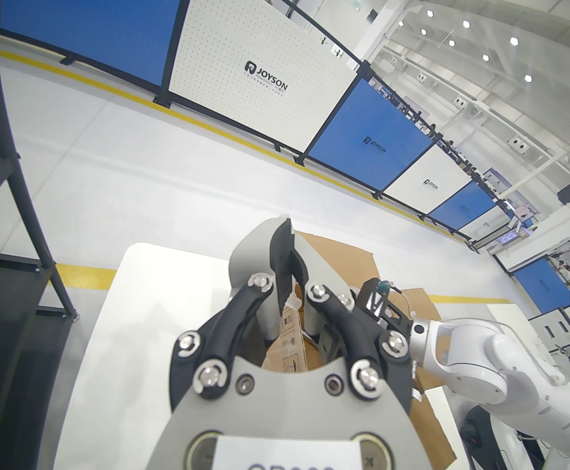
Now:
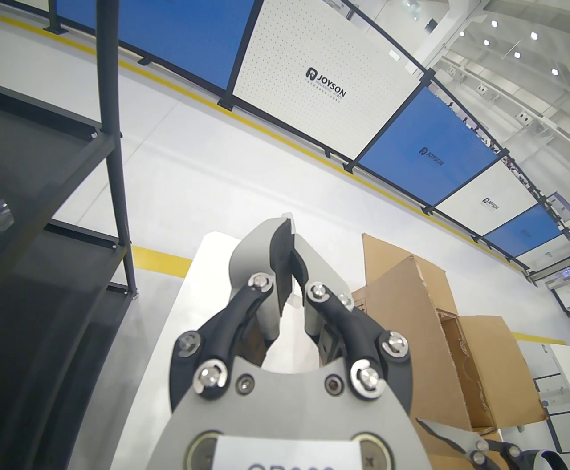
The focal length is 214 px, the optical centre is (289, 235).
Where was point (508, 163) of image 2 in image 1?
[443, 146]
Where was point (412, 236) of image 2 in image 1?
[363, 220]
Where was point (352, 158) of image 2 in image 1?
[302, 151]
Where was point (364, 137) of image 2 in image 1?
[310, 130]
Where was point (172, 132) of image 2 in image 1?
[103, 136]
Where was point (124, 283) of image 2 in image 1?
[60, 306]
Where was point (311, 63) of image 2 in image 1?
[249, 56]
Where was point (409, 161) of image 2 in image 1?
[354, 150]
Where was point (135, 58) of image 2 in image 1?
[57, 58]
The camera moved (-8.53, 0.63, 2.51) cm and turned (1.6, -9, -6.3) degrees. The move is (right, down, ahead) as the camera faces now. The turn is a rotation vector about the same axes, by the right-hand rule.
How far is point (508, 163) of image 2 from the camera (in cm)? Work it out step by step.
In image 1: (443, 146)
Lens distortion: too large to triangulate
Estimated depth ≈ 230.8 cm
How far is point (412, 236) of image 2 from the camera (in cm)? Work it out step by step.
In image 1: (363, 220)
Lens distortion: small
Without the rotation = (363, 220) rotated by (-1.6, 9, 6.3) degrees = (404, 236)
Parallax in x = 404 − 412 = -8 px, too small to triangulate
Estimated depth ≈ 231.1 cm
